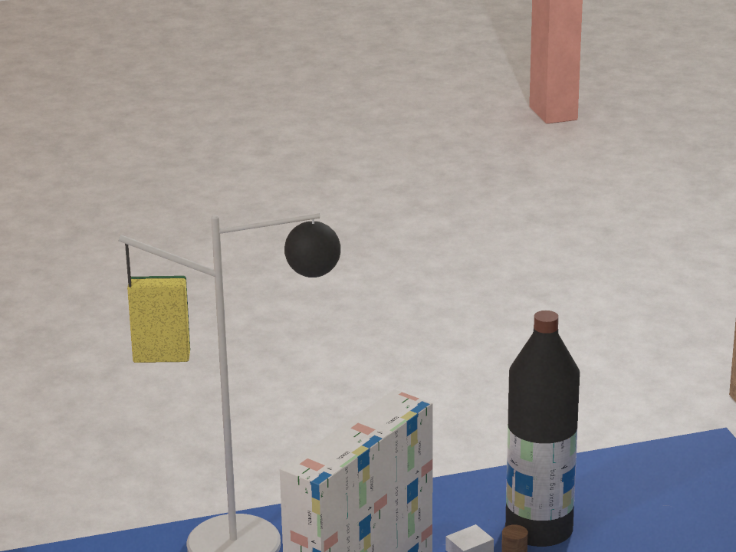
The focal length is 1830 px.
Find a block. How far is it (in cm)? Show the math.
Position in the image: (469, 540)
Edges: (445, 538), (492, 538)
Size in pixels = 492 − 445 = 47 px
Actual size ≈ 5.9 cm
Depth = focal length × actual size ÷ size in pixels = 1830 × 5.9 ÷ 47 = 229.7 cm
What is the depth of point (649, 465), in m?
2.513
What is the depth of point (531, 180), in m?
4.889
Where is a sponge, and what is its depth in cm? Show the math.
Position in the image: (159, 319)
Edges: (156, 276), (161, 362)
Size in pixels = √((161 − 156)² + (362 − 276)²) = 86 px
Actual size ≈ 11.0 cm
Depth = focal length × actual size ÷ size in pixels = 1830 × 11.0 ÷ 86 = 234.1 cm
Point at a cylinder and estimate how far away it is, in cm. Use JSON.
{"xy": [514, 539], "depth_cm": 231.2}
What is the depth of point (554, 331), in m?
2.243
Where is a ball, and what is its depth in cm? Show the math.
Position in the image: (312, 249)
Edges: (292, 229), (332, 268)
Size in pixels = √((332 − 292)² + (268 − 229)²) = 56 px
Actual size ≈ 6.5 cm
Depth = focal length × actual size ÷ size in pixels = 1830 × 6.5 ÷ 56 = 212.4 cm
